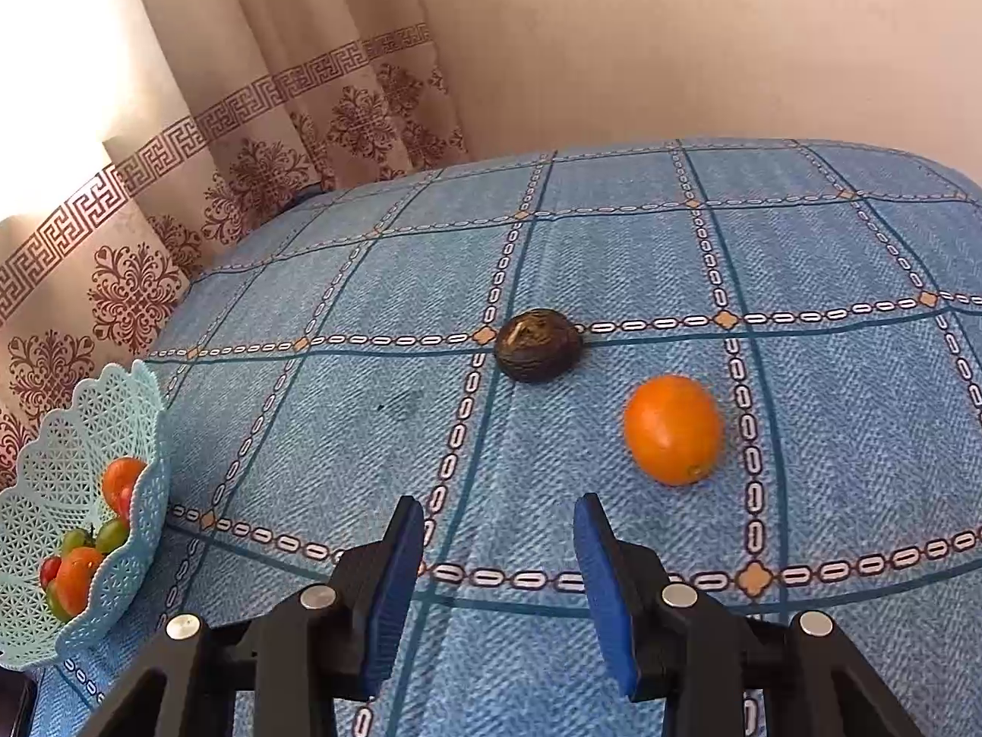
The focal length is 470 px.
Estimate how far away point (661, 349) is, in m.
0.21
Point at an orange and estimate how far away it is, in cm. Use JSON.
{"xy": [673, 428], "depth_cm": 15.3}
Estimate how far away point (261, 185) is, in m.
0.56
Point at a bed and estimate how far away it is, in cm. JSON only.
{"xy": [844, 251], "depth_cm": 21.4}
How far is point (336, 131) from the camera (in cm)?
66.2
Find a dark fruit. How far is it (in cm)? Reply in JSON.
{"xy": [539, 344], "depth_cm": 20.9}
